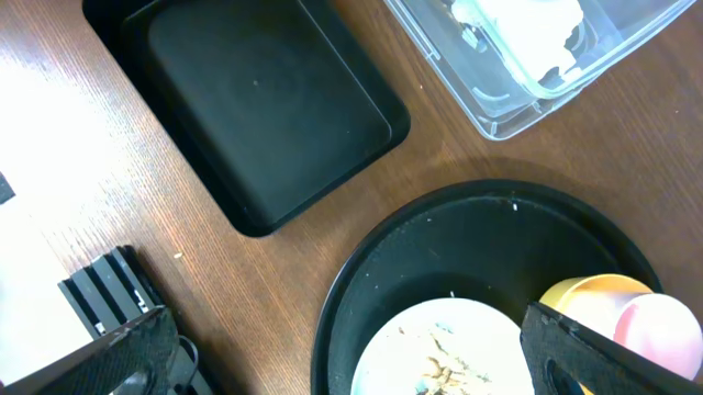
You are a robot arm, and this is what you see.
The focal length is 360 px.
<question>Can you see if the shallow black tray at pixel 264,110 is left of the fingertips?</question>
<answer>yes</answer>
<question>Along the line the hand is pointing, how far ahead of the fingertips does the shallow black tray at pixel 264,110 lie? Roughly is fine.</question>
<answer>approximately 29 cm</answer>
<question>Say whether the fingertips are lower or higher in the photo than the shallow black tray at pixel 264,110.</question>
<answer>lower</answer>
